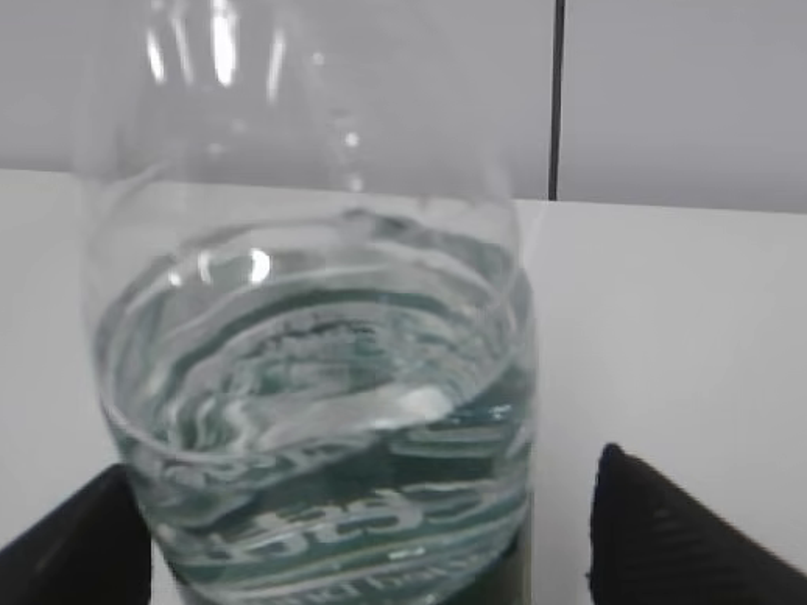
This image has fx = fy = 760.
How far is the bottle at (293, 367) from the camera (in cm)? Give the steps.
Actual span ≈ 15.8 cm
Endpoints: (95, 367), (533, 367)
Apparent span = 533 − 95 = 438 px
Distance from the camera = focal length × actual span / apparent span = 760 × 15.8 / 438 = 27.4 cm
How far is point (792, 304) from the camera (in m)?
0.27
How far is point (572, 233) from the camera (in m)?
0.32
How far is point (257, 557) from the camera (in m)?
0.10
